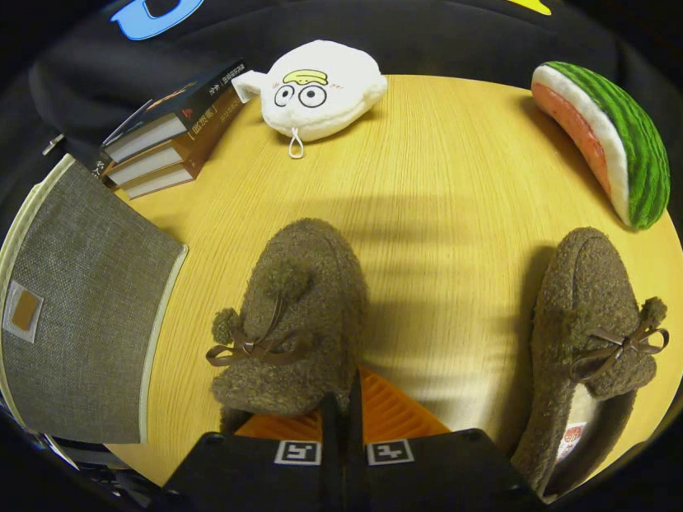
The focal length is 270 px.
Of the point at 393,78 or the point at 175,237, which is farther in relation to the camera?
the point at 393,78

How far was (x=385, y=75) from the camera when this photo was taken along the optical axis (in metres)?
0.416

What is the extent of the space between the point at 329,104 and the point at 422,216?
0.177 meters

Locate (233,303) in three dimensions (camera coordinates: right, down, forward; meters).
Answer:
(-0.099, 0.049, 0.230)

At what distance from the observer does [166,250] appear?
0.236 m

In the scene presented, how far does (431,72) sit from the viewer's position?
0.445m

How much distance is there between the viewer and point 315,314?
0.129 m

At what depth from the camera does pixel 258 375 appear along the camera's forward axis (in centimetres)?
10.6

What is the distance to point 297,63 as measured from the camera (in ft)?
0.799

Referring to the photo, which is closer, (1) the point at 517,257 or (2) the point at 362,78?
(1) the point at 517,257

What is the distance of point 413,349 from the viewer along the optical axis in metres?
0.181

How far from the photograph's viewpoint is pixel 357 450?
0.065 metres

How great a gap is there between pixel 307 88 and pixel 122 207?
234 millimetres

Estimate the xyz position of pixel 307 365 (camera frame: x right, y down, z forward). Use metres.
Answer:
(-0.015, 0.056, 0.111)

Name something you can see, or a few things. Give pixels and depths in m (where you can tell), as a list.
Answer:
- plush watermelon slice (606, 141)
- grey fabric storage box (82, 327)
- round wooden table (452, 170): 0.255 m

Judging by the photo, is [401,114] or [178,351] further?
[401,114]

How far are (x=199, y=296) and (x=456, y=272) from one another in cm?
23.9

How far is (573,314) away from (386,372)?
0.134 metres
